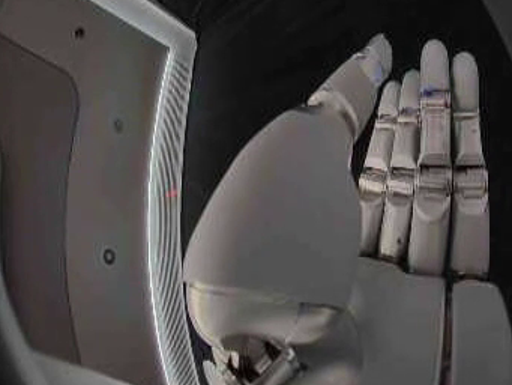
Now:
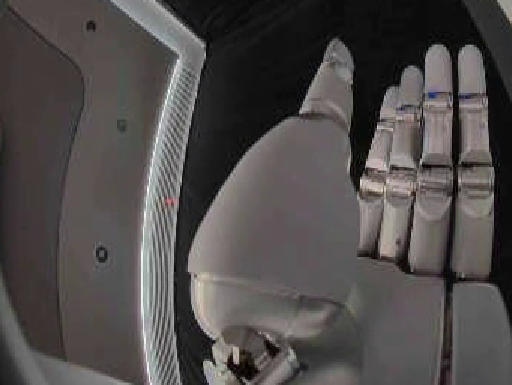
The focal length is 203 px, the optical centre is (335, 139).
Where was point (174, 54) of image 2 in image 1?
[165, 48]
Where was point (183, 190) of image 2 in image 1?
[185, 182]
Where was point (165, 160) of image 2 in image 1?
[165, 154]
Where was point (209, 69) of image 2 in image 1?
[201, 58]
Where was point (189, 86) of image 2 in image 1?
[183, 77]
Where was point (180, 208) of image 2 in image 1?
[183, 200]
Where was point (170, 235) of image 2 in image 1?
[175, 228]
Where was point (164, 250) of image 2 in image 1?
[170, 245]
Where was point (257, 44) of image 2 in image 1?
[247, 25]
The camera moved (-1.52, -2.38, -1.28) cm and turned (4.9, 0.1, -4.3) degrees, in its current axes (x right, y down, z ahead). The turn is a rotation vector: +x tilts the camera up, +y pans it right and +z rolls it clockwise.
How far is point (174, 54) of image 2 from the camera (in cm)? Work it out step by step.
Same point in image 1: (165, 48)
Lens distortion: too large to triangulate
Estimated depth ≈ 133.1 cm
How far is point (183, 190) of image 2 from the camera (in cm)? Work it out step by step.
Same point in image 1: (185, 182)
Lens distortion: too large to triangulate
Estimated depth ≈ 128.5 cm
